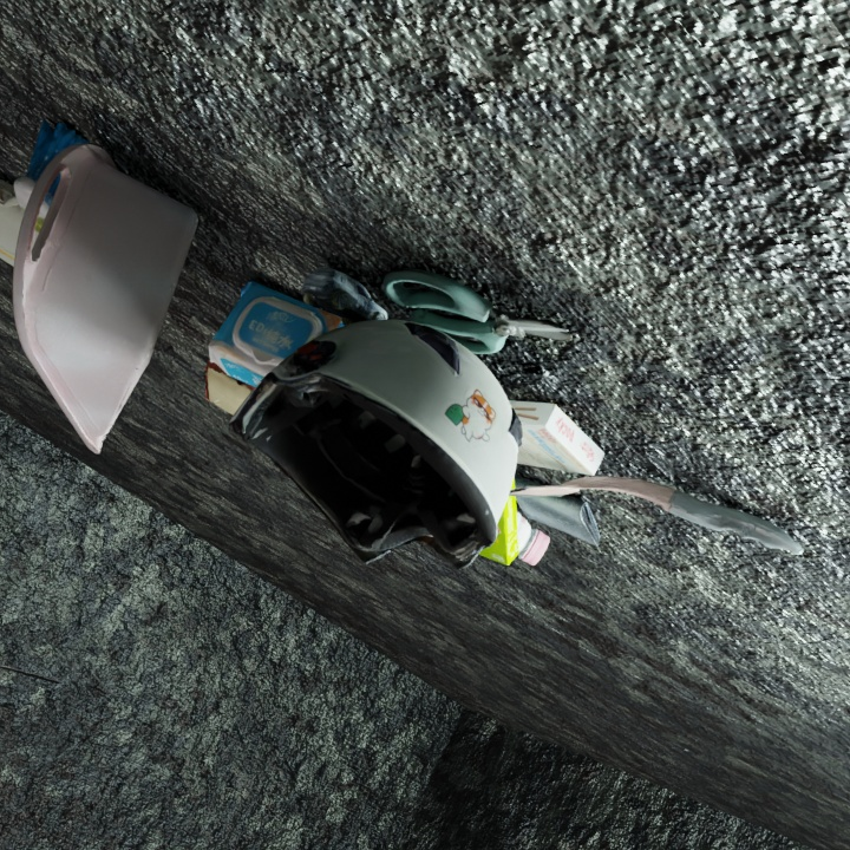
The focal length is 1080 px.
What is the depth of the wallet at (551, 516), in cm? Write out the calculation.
Edge pixels: (515, 492), (596, 523)
Actual size across the line of sight ≈ 9.9 cm
Size in the image = sqrt((596 - 515)^2 + (523 - 492)^2) = 87 px
Distance from the camera = focal length * actual size / size in the image = 1080 * 9.9 / 87 = 122.9 cm
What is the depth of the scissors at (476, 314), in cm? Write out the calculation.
Edge pixels: (403, 270), (567, 341)
Actual size across the line of sight ≈ 14.1 cm
Size in the image = sqrt((567 - 403)^2 + (341 - 270)^2) = 179 px
Distance from the camera = focal length * actual size / size in the image = 1080 * 14.1 / 179 = 85.1 cm
